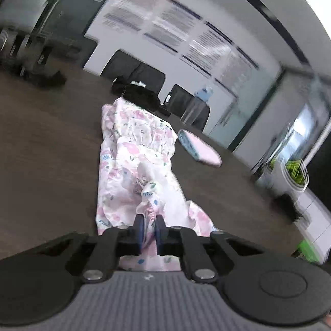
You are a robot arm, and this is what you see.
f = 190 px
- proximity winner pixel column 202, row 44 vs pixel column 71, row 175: Pixel column 71, row 175
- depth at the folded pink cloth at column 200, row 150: 0.62 metres
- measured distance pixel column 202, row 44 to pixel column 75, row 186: 3.21 metres
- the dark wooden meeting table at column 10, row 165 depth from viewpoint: 0.16 metres
